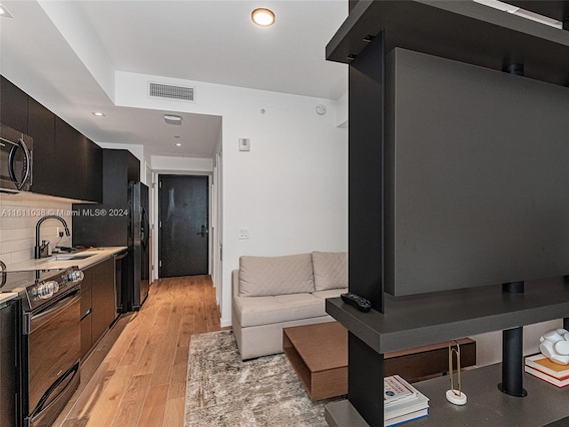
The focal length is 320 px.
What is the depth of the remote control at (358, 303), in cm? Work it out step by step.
Opposite edges: (341, 293), (370, 309)
True span across the line of sight ≈ 9.5 cm
Apparent span = √((370 - 341)² + (309 - 293)²) = 33 px
Distance from the camera = focal length · true span / apparent span = 320 · 9.5 / 33 = 92.1 cm
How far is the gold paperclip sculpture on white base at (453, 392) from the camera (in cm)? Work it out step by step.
Opposite edges: (449, 343), (458, 406)
True span across the line of sight ≈ 21.2 cm
Apparent span = √((458 - 449)² + (406 - 343)²) = 64 px
Distance from the camera = focal length · true span / apparent span = 320 · 21.2 / 64 = 106.0 cm
